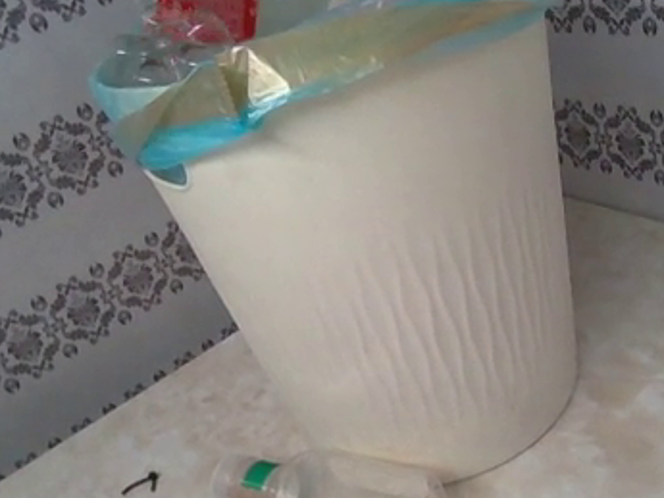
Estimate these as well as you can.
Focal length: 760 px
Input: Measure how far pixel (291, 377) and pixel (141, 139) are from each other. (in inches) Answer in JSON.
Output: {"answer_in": 6.8}
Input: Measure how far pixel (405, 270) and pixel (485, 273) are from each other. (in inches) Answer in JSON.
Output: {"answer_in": 2.0}
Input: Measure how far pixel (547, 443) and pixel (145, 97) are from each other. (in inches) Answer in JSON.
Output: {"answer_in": 13.0}
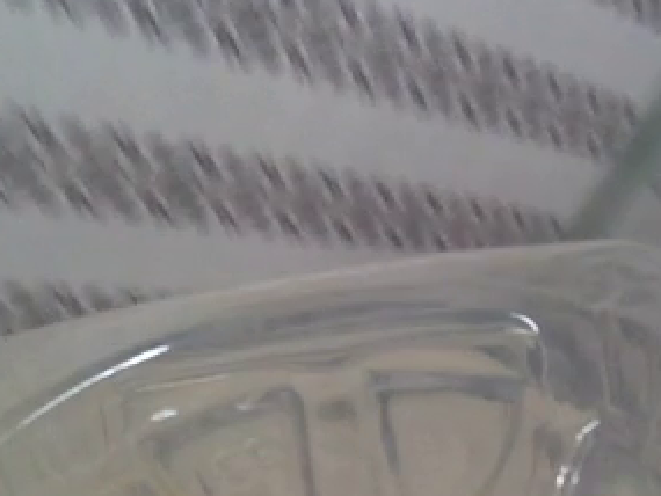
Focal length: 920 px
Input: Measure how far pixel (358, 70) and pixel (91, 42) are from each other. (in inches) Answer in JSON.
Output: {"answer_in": 7.9}
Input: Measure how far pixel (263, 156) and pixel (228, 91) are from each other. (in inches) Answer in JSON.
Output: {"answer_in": 2.6}
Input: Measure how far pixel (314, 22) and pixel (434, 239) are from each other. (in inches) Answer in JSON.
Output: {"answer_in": 10.8}
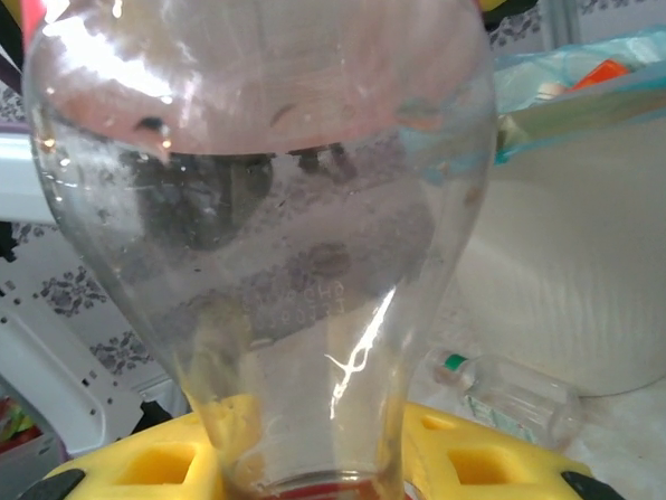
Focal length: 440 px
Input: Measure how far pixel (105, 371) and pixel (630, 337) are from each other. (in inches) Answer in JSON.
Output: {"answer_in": 19.5}
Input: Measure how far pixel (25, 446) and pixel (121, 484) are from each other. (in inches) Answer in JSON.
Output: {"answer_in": 33.5}
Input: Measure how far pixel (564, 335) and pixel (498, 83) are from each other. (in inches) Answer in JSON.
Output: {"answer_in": 12.1}
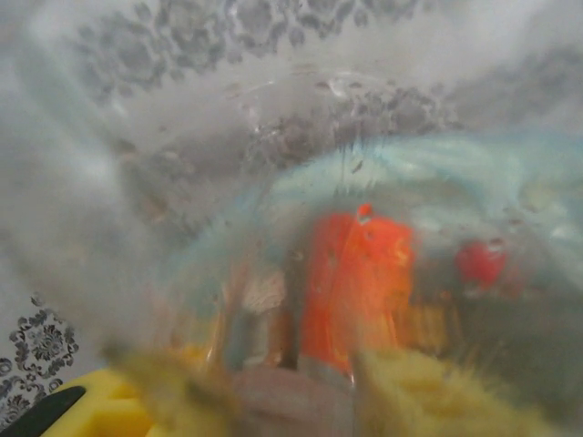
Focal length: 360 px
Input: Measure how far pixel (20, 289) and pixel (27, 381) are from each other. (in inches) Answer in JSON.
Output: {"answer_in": 3.0}
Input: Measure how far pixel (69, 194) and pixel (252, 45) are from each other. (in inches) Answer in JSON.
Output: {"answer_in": 9.4}
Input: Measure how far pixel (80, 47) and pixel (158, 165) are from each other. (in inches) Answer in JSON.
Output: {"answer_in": 5.5}
